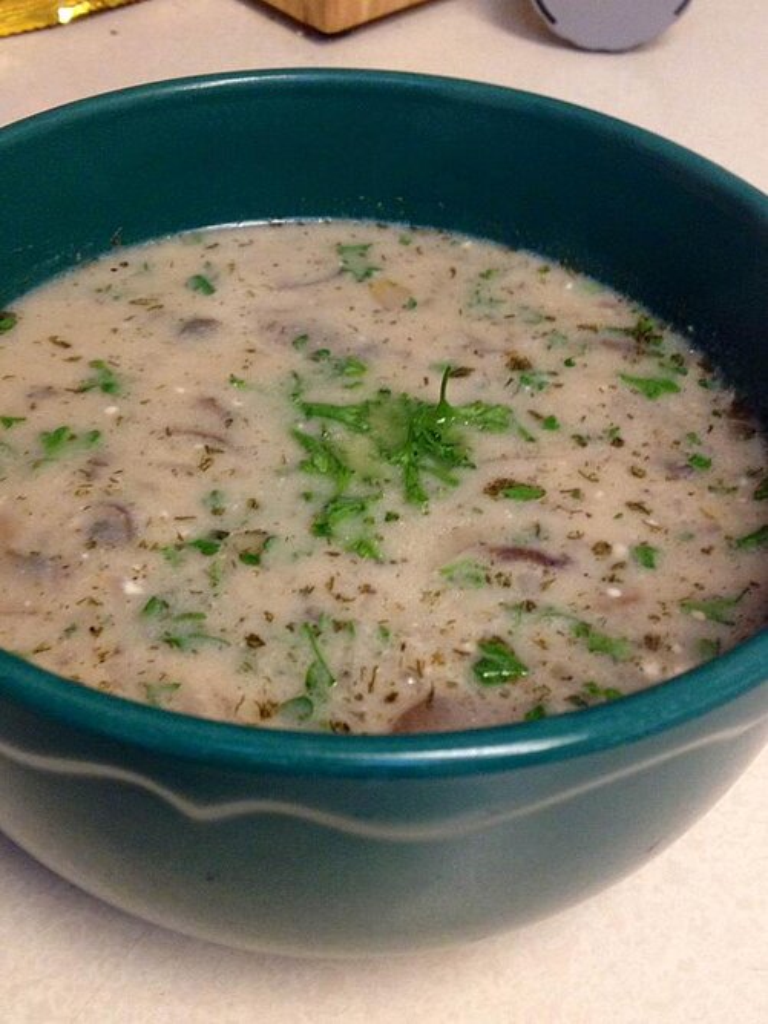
From the viewpoint of this photo, the brown mushroom piece located at [442, 716] is 14.3 inches away.
